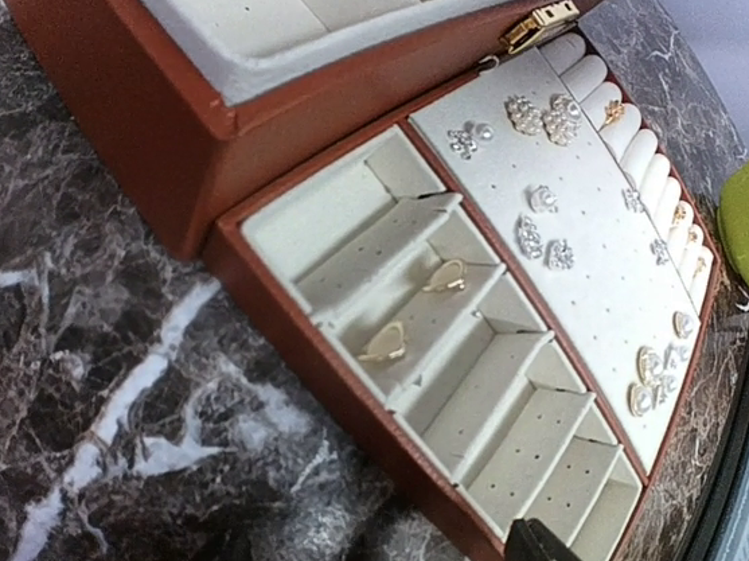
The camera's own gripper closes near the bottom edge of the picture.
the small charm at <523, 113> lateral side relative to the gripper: Right.
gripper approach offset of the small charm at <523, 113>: 8.5 cm.
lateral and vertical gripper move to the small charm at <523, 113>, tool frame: 4.6 cm to the right, 8.8 cm up.
